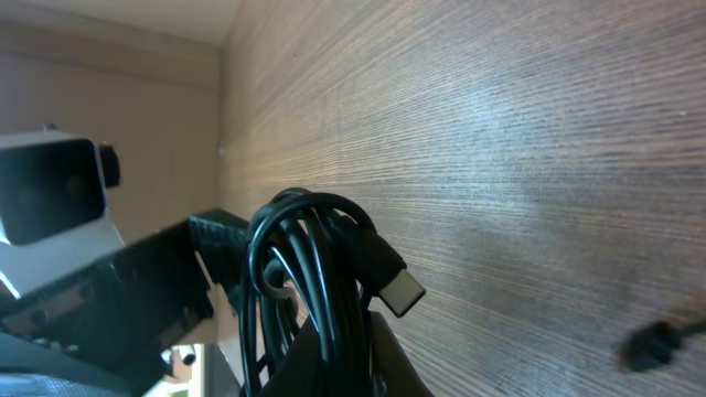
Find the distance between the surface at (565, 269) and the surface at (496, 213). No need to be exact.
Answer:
2 inches
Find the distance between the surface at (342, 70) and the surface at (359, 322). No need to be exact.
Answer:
13 inches
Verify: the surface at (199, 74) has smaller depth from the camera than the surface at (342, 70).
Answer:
no
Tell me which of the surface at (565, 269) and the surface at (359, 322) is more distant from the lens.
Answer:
the surface at (565, 269)
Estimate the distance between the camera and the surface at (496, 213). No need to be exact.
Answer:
8 inches
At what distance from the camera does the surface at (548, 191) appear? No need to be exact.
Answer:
7 inches
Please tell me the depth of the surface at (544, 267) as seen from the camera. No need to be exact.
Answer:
7 inches
